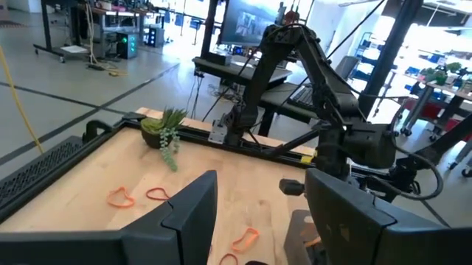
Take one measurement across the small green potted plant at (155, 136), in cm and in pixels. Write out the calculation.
True size ≈ 10.6 cm
Endpoints: (141, 134), (178, 140)
Size in pixels = √((178 - 141)² + (140 - 134)²) = 37 px
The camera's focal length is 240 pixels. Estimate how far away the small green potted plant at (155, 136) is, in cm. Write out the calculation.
Distance from the camera = focal length × true size / size in pixels = 240 × 10.6 / 37 = 68.8 cm
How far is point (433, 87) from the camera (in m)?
3.84
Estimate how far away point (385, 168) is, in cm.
38.0
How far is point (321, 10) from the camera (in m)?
4.61
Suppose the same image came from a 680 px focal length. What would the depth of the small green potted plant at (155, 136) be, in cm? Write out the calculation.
Distance from the camera = focal length × true size / size in pixels = 680 × 10.6 / 37 = 194.8 cm
